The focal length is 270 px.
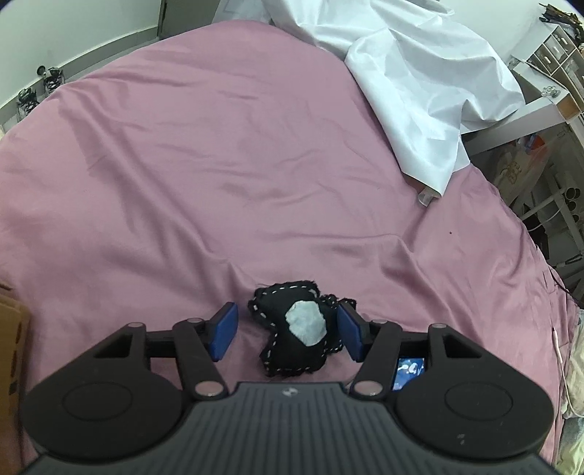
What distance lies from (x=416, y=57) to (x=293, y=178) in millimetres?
383

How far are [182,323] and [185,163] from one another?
0.415 ft

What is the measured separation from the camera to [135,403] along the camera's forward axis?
0.048m

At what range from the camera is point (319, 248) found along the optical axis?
186 millimetres

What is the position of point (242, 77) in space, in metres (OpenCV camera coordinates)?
(-0.049, -0.176, 0.246)

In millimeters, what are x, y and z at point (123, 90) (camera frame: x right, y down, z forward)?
(-158, -146, 192)

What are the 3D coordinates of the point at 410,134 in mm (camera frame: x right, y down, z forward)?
(139, -125, 272)

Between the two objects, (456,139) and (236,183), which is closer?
(236,183)

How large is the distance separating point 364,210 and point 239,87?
6.71 inches

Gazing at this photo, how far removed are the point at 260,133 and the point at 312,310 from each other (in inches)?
6.06

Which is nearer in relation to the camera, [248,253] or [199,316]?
[199,316]

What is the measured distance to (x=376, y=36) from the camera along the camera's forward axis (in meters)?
0.334

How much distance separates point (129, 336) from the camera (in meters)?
0.081

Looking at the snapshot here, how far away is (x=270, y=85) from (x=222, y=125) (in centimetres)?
8.9

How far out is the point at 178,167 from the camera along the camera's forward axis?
0.176 m

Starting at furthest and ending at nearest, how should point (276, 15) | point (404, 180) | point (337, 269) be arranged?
point (276, 15), point (404, 180), point (337, 269)

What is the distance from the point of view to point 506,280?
24.8 cm

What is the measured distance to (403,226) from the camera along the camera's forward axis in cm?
22.5

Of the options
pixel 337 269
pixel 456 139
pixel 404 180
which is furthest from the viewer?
pixel 456 139

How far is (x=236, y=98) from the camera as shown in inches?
8.96

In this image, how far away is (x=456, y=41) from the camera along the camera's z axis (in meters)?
0.332

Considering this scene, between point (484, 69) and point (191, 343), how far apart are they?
56.9 centimetres

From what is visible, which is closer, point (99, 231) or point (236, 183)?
point (99, 231)
